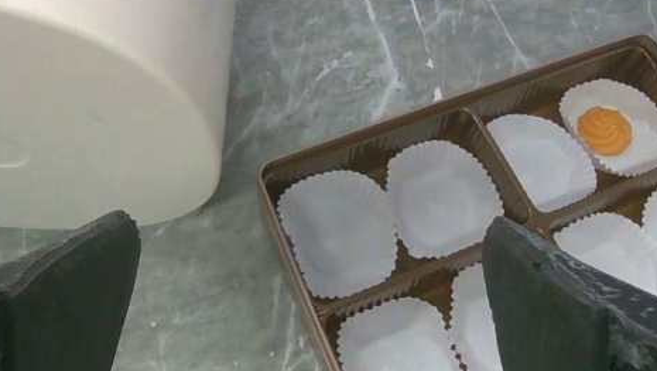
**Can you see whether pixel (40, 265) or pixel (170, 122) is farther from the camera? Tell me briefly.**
Pixel (170, 122), by depth.

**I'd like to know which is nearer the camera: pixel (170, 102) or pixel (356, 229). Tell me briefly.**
Pixel (170, 102), by the look of it.

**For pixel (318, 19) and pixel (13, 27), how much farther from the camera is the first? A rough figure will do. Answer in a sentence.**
Pixel (318, 19) is 30 centimetres farther back.

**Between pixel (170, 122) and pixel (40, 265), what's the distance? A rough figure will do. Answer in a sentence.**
The distance is about 18 centimetres.

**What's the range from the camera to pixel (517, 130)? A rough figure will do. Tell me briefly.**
Close to 46 centimetres.

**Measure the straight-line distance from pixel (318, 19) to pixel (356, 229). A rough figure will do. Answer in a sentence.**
It's about 20 centimetres.

